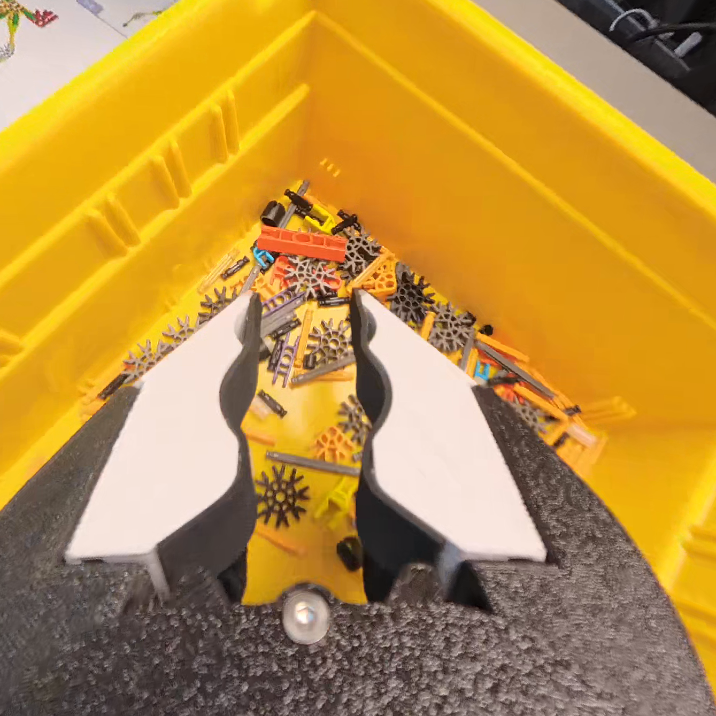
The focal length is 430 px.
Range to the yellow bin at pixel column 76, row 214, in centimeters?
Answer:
Close to 10.2cm.
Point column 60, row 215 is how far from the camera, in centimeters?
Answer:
It's roughly 10.0cm from the lens.
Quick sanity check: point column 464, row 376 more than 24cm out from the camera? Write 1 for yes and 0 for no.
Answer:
0
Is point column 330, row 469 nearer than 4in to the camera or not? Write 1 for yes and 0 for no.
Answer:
0
